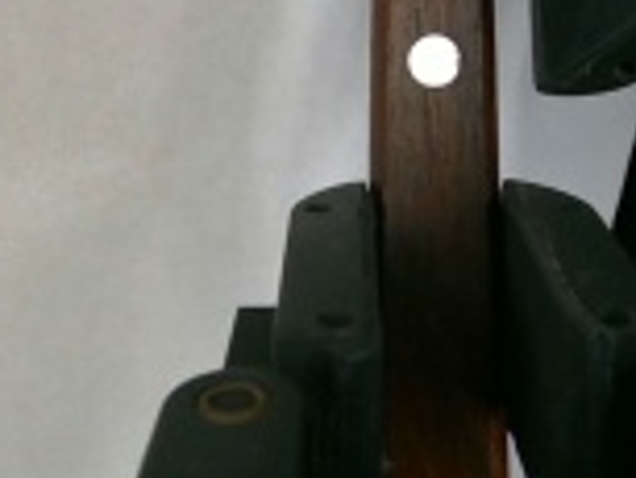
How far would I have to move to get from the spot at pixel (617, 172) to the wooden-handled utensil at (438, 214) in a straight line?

Around 8.4 centimeters, point to point.

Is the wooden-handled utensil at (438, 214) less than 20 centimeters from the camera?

yes

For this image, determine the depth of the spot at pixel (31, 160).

Maybe 14.9 centimeters.

